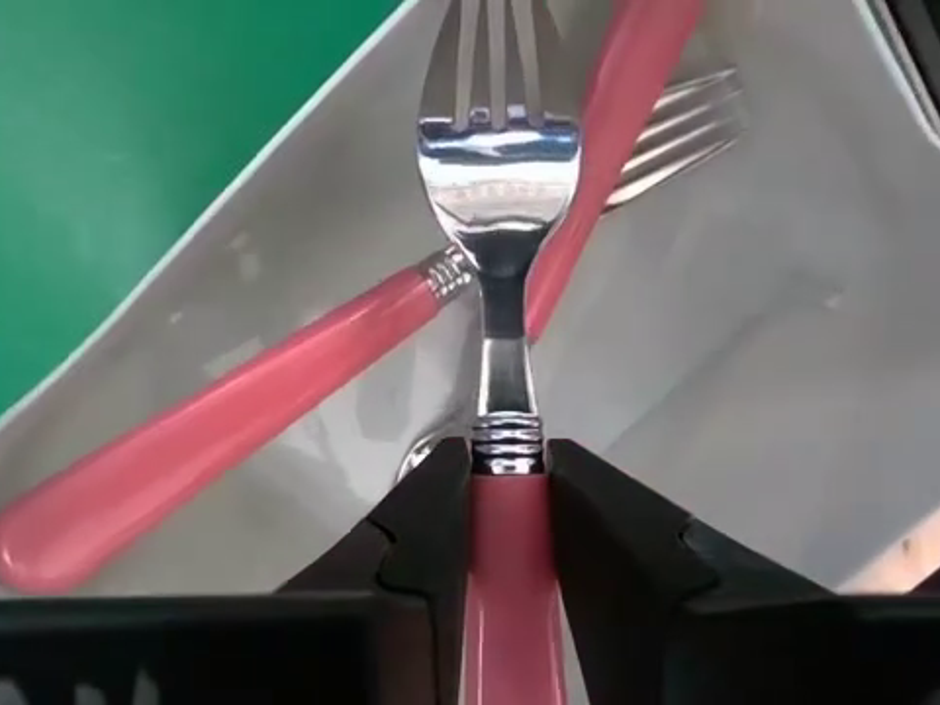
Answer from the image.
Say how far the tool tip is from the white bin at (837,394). about 13.1 centimeters
